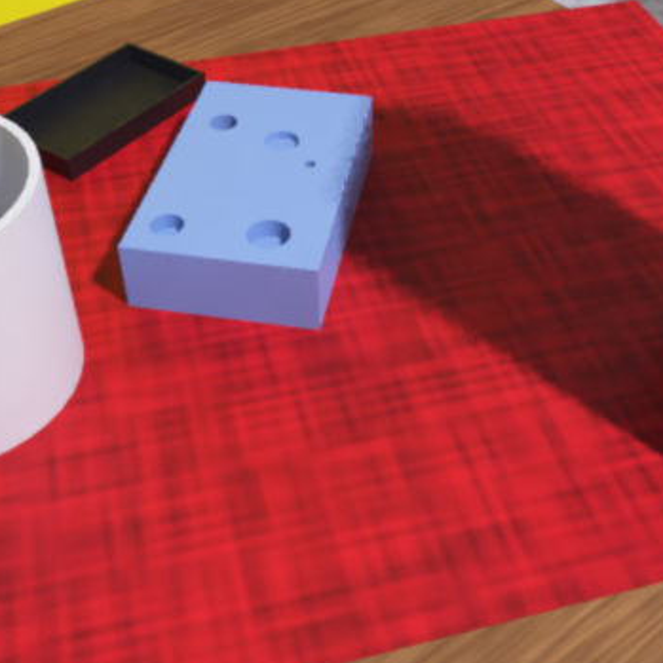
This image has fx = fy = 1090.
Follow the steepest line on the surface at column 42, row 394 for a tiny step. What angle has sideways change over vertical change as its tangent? 0 degrees
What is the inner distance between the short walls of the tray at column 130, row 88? 8.2 cm
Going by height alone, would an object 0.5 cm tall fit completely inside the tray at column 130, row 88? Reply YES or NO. YES
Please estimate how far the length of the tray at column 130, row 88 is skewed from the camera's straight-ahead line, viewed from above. 37 degrees
